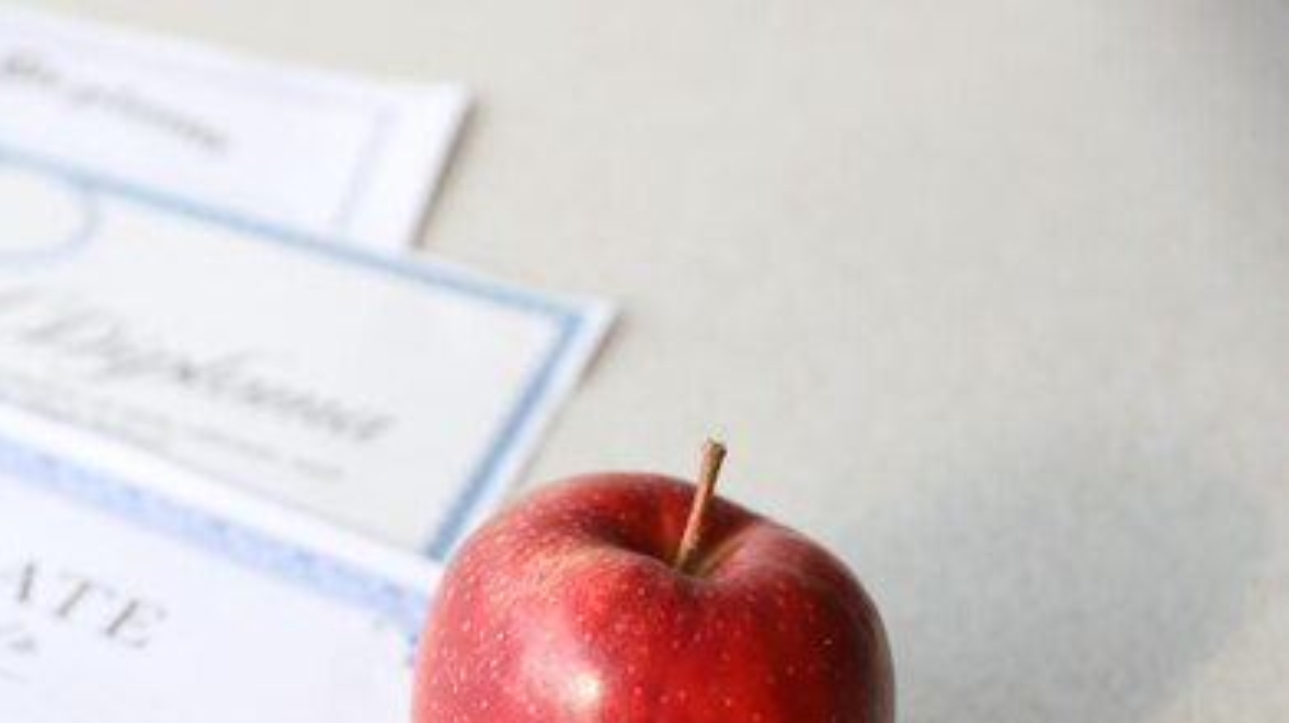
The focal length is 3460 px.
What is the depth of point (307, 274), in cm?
73.7
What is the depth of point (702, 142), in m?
0.78
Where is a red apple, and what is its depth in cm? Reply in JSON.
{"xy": [649, 714], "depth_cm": 55.1}
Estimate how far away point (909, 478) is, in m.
0.69
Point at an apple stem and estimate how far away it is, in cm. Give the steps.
Pixel: (698, 507)
Edge pixels: (682, 570), (718, 442)
Apparent size = √((718 − 682)² + (570 − 442)²) = 133 px
True size ≈ 2.2 cm
Depth = focal length × true size / apparent size = 3460 × 2.2 / 133 = 57.2 cm
